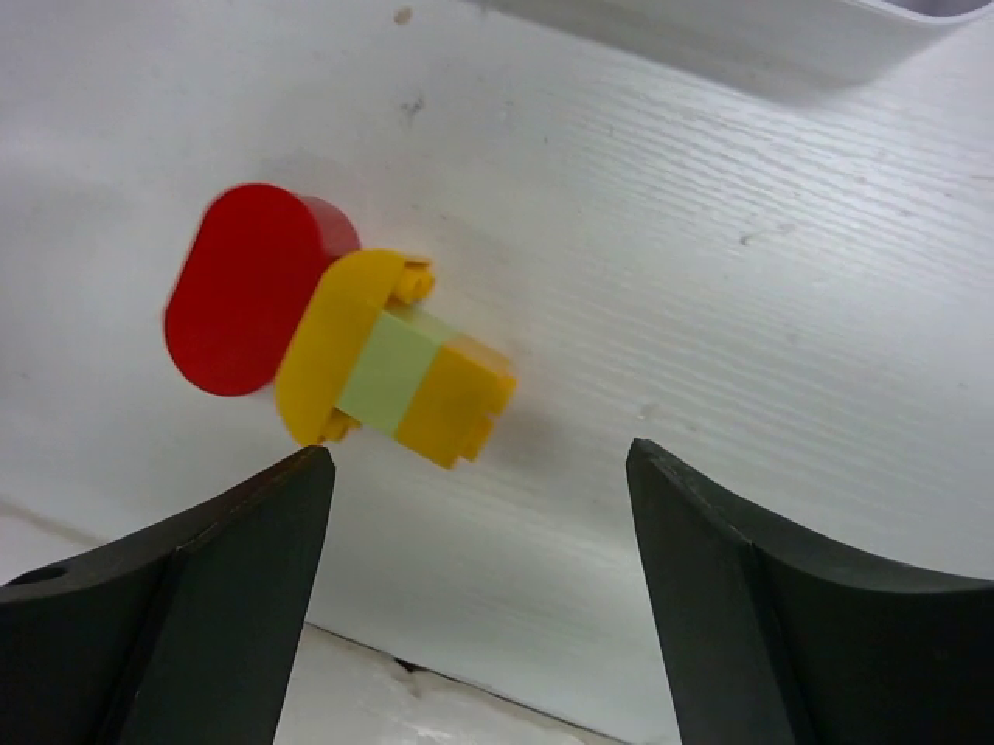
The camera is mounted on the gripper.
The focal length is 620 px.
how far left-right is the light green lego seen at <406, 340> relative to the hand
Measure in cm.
2.0 centimetres left
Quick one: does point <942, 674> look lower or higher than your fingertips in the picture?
lower
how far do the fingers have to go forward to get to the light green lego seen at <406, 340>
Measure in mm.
35 millimetres
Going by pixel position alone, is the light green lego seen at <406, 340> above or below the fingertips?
above
